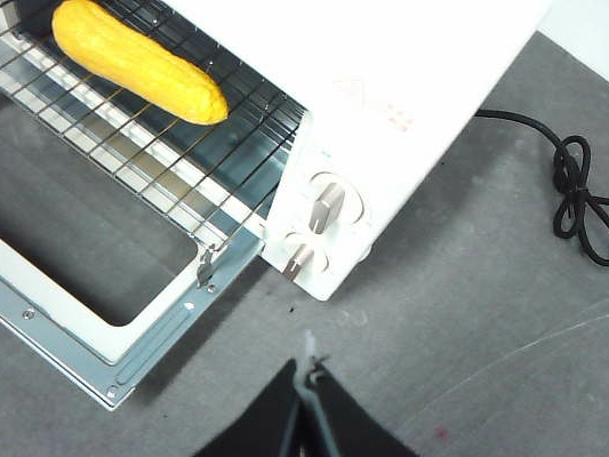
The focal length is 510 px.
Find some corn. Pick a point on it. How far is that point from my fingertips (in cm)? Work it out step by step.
Where the fingertips would meet: pixel (304, 371), depth ≈ 13.4 cm
Corn: pixel (137, 63), depth ≈ 35.2 cm
Ahead = object depth − fingertip depth = 35.2 − 13.4 = 21.8 cm
Right of the fingertips ≈ -11.4 cm
Down from the fingertips ≈ -16.8 cm
Distance = √(ahead² + right² + down²) = √(21.8² + (-11.4)² + (-16.8)²) = 29.8 cm
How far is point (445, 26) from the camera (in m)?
0.308
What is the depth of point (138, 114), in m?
0.410
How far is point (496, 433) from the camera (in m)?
0.431
